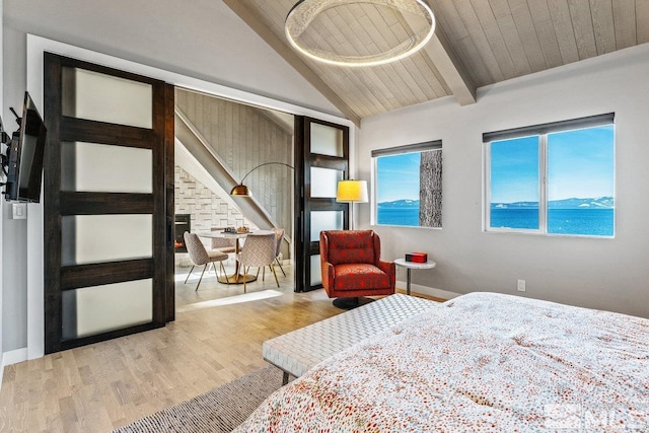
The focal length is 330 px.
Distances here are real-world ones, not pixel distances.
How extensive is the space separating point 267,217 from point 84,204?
4049 mm

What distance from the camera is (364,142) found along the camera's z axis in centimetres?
511

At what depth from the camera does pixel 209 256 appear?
16.0 ft

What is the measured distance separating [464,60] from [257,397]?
3725 mm

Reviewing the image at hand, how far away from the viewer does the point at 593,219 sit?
328cm

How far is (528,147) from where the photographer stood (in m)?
3.70

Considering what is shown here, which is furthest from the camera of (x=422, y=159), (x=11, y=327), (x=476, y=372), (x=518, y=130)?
(x=422, y=159)

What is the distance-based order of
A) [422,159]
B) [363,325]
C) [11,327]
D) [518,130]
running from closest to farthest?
1. [363,325]
2. [11,327]
3. [518,130]
4. [422,159]

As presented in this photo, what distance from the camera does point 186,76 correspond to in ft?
11.0

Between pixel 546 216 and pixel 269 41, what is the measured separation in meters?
3.80

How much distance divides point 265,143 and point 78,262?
4.61 meters

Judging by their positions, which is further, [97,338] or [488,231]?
[488,231]

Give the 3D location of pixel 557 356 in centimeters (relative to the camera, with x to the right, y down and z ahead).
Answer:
(89, 53, 126)

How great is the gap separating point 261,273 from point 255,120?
123 inches

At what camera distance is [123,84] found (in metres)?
2.99

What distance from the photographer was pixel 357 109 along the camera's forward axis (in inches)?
194

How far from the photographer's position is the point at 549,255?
3.42 m

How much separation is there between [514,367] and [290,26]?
237cm

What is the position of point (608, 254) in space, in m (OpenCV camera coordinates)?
(2.64, 0.35, 3.07)

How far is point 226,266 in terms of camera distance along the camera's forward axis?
6.52m

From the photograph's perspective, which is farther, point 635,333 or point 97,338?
point 97,338

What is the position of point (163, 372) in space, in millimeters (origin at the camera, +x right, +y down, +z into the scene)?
(-1134, 1101, 2330)

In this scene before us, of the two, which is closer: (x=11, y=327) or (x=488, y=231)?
(x=11, y=327)
